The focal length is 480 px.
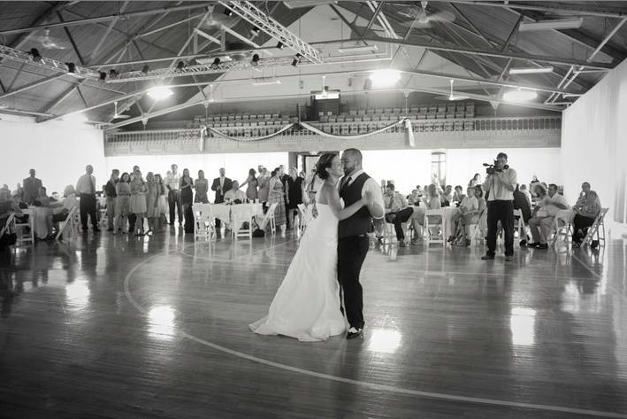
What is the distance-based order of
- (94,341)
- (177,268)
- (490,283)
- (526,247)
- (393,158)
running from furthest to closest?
1. (393,158)
2. (526,247)
3. (177,268)
4. (490,283)
5. (94,341)

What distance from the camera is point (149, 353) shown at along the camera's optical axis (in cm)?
343

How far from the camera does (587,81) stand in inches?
506

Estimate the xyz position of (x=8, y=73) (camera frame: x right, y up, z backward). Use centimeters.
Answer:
(-908, 403, -1438)

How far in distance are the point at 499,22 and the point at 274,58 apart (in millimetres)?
5872

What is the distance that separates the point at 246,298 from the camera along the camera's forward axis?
512 cm

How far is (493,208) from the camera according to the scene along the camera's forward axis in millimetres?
7367

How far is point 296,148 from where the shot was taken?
18.8m

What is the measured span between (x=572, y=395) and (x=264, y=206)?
9.89 meters

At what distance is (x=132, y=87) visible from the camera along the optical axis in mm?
18469

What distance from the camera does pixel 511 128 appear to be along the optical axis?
662 inches

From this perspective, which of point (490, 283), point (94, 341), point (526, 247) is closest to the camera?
point (94, 341)

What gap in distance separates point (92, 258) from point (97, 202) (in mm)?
6846

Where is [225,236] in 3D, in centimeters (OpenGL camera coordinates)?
(-203, -63, -1119)

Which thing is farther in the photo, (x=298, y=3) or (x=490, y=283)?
(x=298, y=3)

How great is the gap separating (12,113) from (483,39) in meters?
15.3

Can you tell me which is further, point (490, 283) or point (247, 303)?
point (490, 283)

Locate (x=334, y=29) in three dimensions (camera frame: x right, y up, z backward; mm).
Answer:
(783, 6624, -17828)

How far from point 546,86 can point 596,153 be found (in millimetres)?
3253

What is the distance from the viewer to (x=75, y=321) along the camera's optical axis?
427 cm

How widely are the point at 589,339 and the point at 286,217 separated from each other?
934 centimetres

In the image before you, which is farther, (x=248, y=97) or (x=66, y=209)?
(x=248, y=97)

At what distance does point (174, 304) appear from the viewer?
15.9 feet
